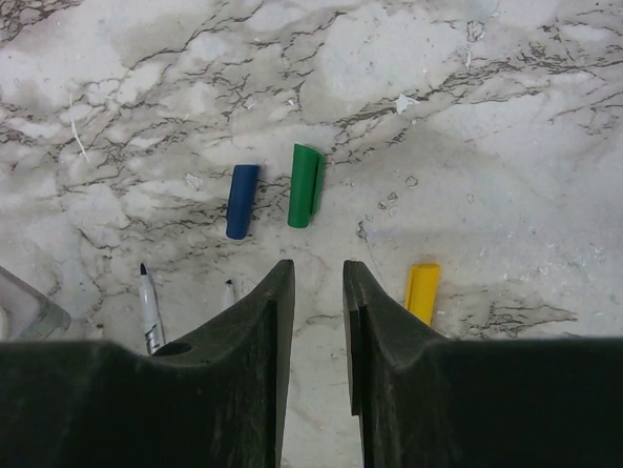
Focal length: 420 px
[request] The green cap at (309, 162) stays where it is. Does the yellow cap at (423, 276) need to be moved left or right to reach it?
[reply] Left.
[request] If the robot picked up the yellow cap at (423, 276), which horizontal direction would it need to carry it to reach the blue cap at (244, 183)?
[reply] Left.
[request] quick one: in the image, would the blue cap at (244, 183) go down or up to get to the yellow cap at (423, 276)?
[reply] Down.
